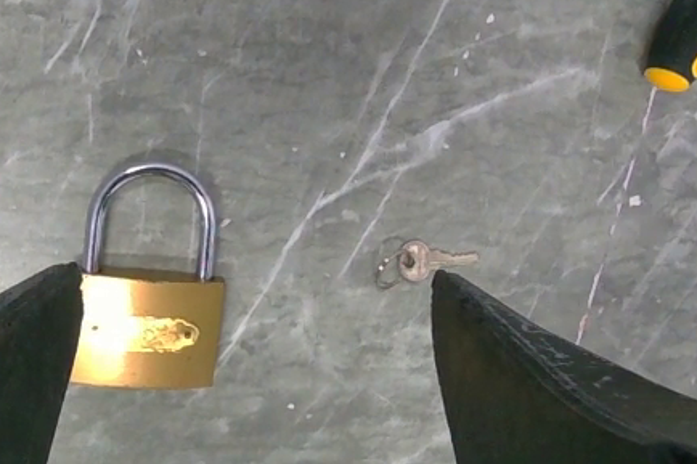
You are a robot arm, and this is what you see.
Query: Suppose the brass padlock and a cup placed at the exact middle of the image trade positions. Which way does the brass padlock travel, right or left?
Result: right
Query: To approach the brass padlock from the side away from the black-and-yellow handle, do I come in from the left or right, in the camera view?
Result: left
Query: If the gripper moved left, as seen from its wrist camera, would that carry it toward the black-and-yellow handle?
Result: no
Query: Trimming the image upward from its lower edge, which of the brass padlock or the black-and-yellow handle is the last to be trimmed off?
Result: the black-and-yellow handle
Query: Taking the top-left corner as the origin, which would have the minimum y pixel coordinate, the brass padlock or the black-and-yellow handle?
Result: the black-and-yellow handle
